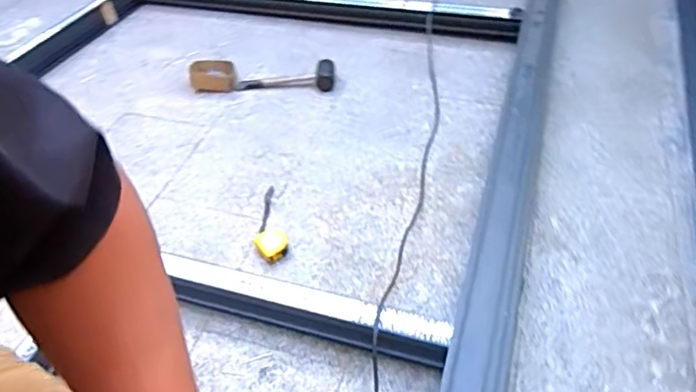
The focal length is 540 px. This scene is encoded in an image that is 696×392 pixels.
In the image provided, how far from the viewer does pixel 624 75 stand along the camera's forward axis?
165.1 centimetres

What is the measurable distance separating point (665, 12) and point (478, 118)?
98.1cm

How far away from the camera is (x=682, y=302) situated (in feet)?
3.59

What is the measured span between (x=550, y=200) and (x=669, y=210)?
0.873ft

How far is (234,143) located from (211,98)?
0.775 ft

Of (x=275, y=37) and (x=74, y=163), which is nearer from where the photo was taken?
(x=74, y=163)

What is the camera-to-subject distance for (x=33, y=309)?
29.9 cm

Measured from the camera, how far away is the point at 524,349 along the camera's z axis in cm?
102.1

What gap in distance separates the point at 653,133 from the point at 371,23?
3.131 feet

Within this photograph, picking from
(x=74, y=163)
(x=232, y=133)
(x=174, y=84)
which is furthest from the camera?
(x=174, y=84)

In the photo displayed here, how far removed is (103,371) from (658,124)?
1.59 metres

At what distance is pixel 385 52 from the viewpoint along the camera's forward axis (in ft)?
5.87

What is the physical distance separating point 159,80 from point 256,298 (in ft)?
3.26

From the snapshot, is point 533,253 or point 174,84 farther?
point 174,84

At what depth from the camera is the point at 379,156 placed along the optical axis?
4.664 ft

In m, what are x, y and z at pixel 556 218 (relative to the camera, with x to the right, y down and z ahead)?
(0.481, 0.052, 1.246)

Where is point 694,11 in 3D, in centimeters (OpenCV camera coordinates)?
(126.0, -66.9, 196.4)

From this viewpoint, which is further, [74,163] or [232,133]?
[232,133]

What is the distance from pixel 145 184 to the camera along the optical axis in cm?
139.0

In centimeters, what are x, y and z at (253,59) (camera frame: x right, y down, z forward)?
(-31.1, -44.9, 177.8)

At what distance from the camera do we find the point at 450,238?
3.991 feet

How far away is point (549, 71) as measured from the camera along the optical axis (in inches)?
62.52

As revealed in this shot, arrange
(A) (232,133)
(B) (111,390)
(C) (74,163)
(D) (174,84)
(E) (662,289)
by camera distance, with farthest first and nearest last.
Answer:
(D) (174,84)
(A) (232,133)
(E) (662,289)
(B) (111,390)
(C) (74,163)
